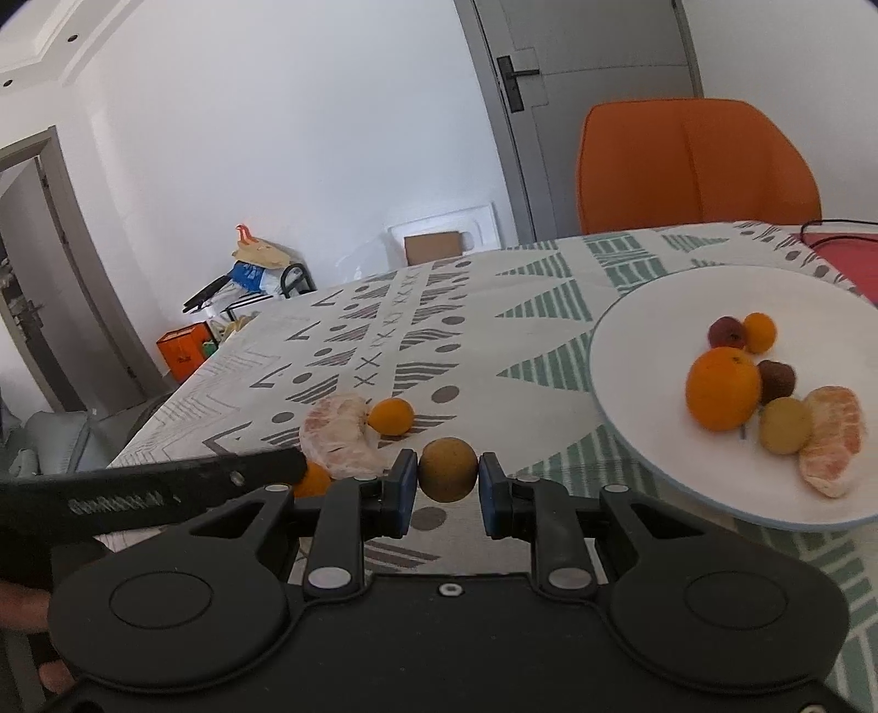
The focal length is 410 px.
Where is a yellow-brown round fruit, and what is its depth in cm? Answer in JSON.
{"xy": [449, 464], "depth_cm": 12.6}
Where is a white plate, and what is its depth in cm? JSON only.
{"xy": [647, 340], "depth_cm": 21.6}
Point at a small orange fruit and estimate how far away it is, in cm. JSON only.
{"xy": [724, 384], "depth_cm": 15.7}
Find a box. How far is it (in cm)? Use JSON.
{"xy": [181, 350], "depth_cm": 209.2}
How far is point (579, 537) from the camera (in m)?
0.068
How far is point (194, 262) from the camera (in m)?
1.910
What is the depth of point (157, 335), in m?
2.191
